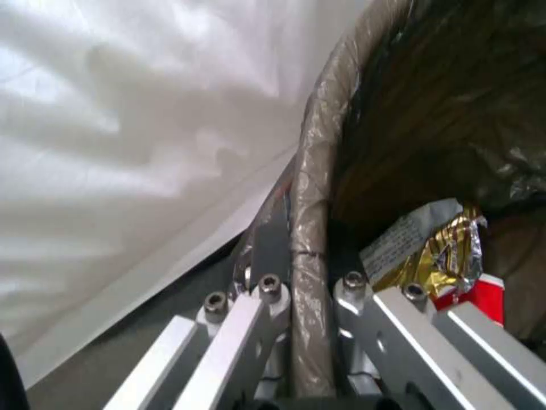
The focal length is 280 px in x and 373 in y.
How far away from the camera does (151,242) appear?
26.3cm

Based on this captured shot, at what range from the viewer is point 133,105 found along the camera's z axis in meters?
0.21

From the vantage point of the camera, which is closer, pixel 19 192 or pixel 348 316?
pixel 348 316

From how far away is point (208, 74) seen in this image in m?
0.22

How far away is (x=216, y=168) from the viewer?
256 millimetres

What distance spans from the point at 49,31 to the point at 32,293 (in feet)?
0.51

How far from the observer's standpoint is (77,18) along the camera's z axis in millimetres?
174

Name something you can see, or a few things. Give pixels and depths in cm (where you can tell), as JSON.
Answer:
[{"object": "trash bin", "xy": [313, 188], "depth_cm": 10.8}, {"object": "foil snack wrapper", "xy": [449, 251]}]

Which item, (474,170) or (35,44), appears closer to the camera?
(35,44)

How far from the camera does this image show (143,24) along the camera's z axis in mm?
190

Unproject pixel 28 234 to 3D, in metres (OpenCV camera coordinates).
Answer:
(-0.182, 0.016, 0.206)

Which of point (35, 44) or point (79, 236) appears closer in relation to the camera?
point (35, 44)

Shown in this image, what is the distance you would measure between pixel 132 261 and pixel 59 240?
60 millimetres

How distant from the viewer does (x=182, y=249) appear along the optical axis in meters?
0.27

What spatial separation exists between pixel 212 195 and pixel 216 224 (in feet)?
0.07

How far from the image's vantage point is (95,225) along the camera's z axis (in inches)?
9.04

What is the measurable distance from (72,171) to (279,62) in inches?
6.85

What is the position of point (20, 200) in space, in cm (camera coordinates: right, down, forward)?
(-17.8, -0.3, 19.6)
